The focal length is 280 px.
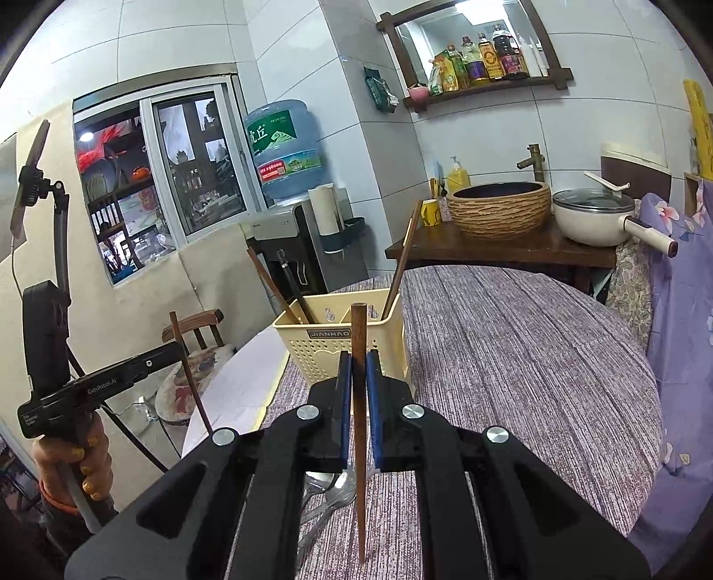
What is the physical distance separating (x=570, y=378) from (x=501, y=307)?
215 mm

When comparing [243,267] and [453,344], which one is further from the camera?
[243,267]

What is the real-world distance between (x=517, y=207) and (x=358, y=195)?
595mm

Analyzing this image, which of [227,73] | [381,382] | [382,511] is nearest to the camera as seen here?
[381,382]

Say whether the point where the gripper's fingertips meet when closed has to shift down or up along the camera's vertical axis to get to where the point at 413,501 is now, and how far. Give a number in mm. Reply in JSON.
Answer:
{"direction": "down", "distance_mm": 178}

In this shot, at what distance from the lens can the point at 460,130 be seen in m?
1.00

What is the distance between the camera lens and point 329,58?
770 mm

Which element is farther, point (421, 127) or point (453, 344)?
point (421, 127)

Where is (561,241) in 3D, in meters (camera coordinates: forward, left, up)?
(0.638, -0.603, 0.139)

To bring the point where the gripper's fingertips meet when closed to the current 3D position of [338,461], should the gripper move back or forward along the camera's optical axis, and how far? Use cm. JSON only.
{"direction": "back", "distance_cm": 6.9}

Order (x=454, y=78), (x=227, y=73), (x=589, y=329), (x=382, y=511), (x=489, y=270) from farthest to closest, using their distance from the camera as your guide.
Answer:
(x=227, y=73) → (x=454, y=78) → (x=489, y=270) → (x=589, y=329) → (x=382, y=511)

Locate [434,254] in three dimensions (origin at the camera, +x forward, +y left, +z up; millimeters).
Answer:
(871, -253, 109)

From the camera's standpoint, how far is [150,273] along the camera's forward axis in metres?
0.81

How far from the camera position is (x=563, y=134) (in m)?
0.71

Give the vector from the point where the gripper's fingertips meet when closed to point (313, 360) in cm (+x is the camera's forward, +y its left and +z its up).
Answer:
(18.7, 5.2, -4.9)

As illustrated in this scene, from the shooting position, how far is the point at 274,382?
0.45m

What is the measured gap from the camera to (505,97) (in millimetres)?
792

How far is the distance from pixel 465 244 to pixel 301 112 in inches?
30.34

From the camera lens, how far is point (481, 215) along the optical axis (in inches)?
29.06

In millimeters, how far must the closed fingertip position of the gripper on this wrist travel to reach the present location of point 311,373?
221

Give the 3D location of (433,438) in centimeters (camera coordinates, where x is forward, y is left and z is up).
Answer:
(6.1, -2.0, -3.8)

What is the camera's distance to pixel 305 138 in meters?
0.91

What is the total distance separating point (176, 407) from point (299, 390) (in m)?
0.48

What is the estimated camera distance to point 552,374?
291 millimetres

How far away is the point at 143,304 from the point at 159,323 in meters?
0.10

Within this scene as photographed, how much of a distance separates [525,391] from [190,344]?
1.04 metres
